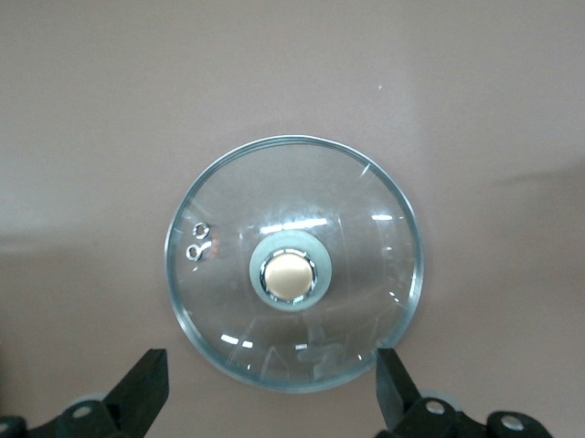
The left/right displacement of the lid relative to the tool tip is 1.0 cm right.
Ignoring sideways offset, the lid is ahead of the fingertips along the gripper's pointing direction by 13.2 cm.
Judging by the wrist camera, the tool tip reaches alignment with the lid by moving up.
